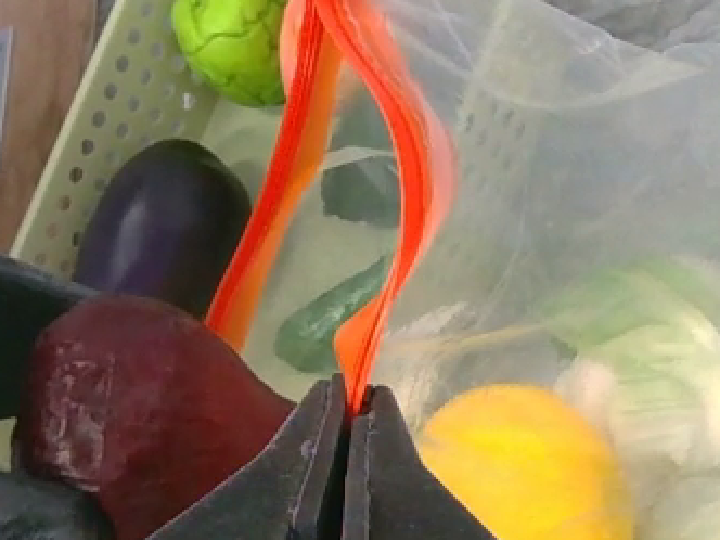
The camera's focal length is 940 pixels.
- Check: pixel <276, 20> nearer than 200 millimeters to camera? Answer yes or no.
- no
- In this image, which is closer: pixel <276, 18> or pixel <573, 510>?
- pixel <573, 510>
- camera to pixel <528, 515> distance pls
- 238 millimeters
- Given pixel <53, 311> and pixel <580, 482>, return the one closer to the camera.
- pixel <53, 311>
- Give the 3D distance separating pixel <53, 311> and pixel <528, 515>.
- 127 millimeters
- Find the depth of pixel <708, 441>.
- 284 millimeters
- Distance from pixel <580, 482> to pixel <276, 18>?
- 285 millimeters
